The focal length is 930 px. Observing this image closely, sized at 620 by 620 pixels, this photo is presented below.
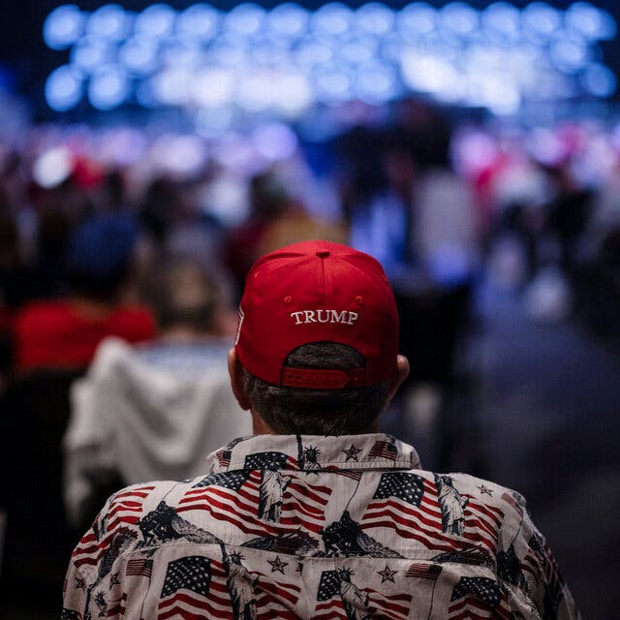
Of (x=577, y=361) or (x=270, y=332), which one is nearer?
(x=270, y=332)

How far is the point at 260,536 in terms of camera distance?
3.59 feet

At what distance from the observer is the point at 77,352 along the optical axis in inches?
122

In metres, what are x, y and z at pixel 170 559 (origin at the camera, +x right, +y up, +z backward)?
(-0.16, -0.29, -1.09)

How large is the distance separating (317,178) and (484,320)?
2494 mm

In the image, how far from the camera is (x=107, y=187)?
28.3ft

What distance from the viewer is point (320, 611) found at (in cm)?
107

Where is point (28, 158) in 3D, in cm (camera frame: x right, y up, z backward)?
(-315, 170, -1047)

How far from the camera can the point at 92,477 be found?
2.58 m

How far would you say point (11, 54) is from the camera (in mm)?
7770

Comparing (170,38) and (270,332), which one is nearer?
(270,332)

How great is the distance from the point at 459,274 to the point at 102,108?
235 inches

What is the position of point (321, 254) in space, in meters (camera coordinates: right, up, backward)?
(0.01, 0.07, -1.23)

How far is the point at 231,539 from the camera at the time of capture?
1092 mm

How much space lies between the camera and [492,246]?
12.6 meters

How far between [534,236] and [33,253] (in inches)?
247

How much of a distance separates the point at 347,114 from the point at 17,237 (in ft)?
21.1

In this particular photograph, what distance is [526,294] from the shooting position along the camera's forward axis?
33.9 feet

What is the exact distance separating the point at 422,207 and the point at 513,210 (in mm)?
5400

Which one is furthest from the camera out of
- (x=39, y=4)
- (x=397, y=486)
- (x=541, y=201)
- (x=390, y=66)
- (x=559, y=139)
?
(x=559, y=139)

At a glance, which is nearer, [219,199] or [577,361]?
[577,361]

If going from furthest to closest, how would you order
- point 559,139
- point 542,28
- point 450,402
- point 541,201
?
point 559,139, point 541,201, point 542,28, point 450,402

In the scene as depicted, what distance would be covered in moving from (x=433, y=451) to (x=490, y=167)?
9.04 meters
